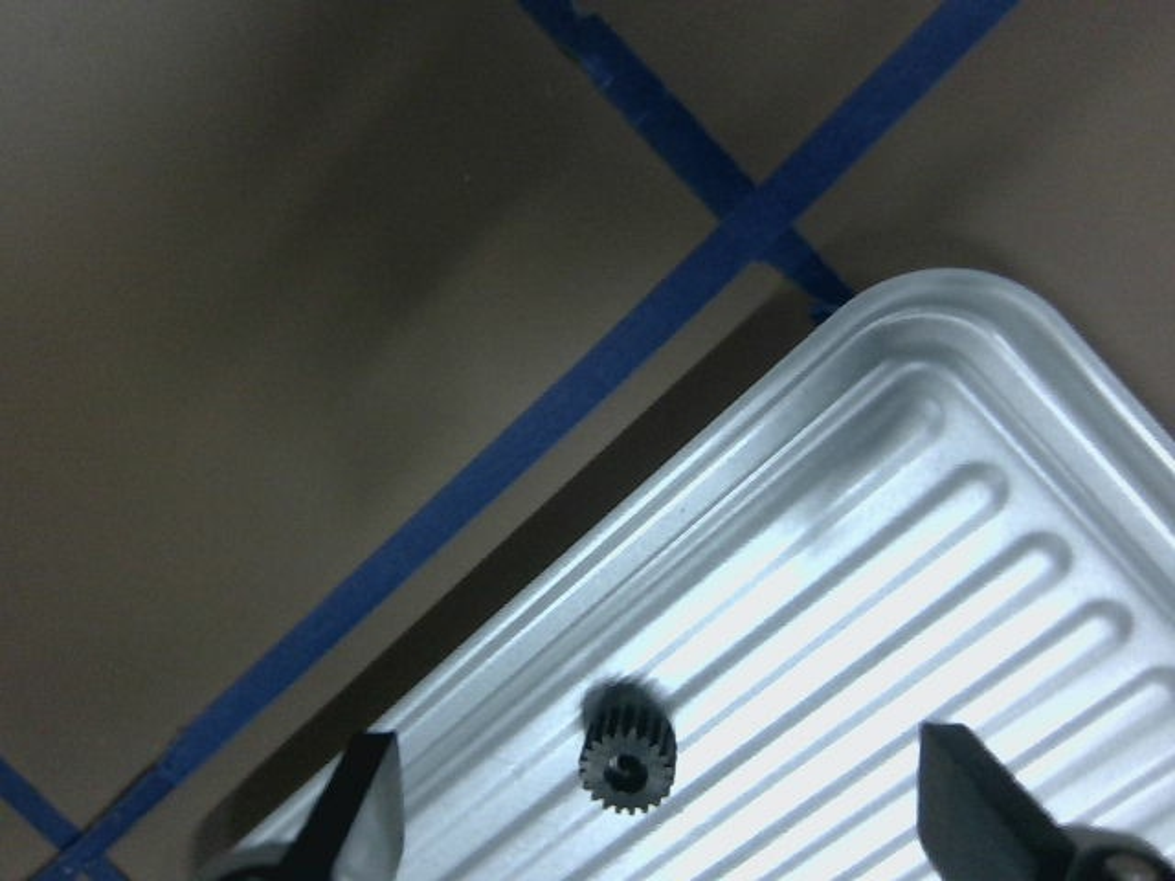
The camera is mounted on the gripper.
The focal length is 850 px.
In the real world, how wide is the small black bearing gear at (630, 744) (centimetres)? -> 2.0 centimeters, roughly.
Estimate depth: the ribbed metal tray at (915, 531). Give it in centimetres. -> The ribbed metal tray at (915, 531) sits about 18.2 centimeters away.
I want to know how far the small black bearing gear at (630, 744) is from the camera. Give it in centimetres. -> Close to 18.7 centimeters.
